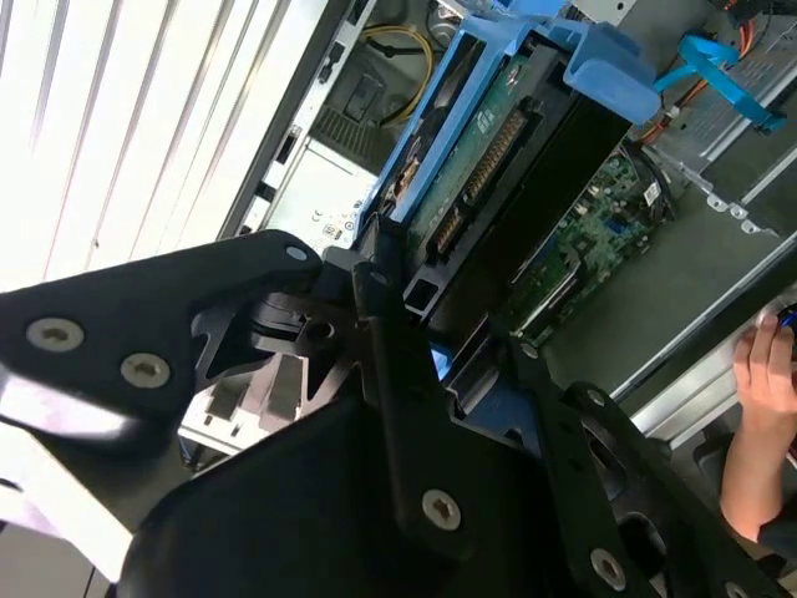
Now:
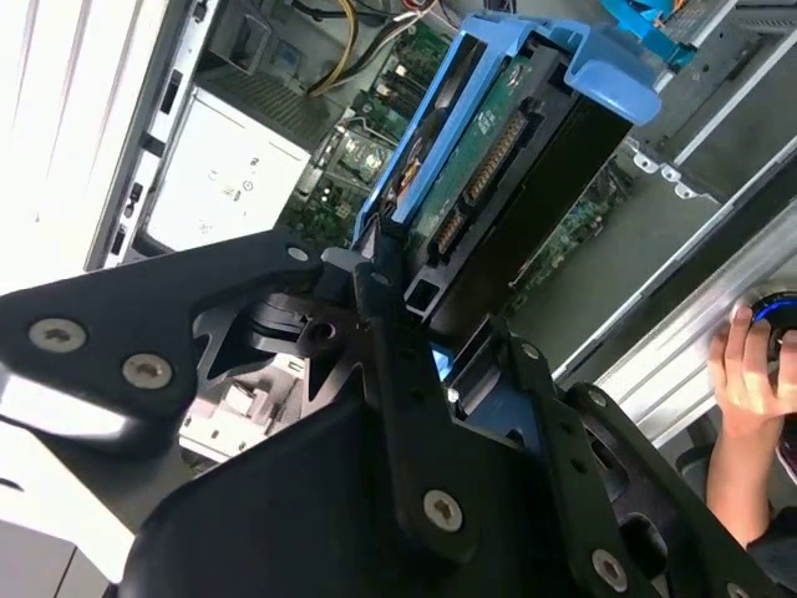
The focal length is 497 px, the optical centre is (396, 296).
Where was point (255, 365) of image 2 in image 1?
on the gripper
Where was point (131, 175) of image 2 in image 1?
[242, 218]
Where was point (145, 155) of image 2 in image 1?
[256, 200]
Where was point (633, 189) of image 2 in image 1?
[680, 213]
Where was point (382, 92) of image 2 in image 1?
hidden
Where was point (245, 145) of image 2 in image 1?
[351, 189]
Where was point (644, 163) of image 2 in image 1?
[716, 204]
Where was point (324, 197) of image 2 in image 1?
hidden
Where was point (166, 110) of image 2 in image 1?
[282, 160]
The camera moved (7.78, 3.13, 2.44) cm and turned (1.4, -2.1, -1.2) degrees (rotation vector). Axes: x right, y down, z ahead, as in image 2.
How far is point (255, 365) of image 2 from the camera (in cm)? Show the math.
In image 1: it moves with the camera, so can't triangulate
Depth by eye ≈ 10.6 cm
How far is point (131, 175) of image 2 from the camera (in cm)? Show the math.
In image 1: (242, 218)
Lens distortion: small
With the camera's turn undone = (242, 218) rotated by (-1.4, 2.1, 1.2) degrees = (264, 228)
Disparity in x = 264 - 131 = 133 px
Pixels from centre = 264 - 396 = -132 px
Depth = (focal length × move right - pixels from centre × move ahead) / disparity = (497 × 7.78 - (-132) × 2.44) / 133 = (3866.66 - (-322.08)) / 133 = 4188.74 / 133 = 31.5 cm
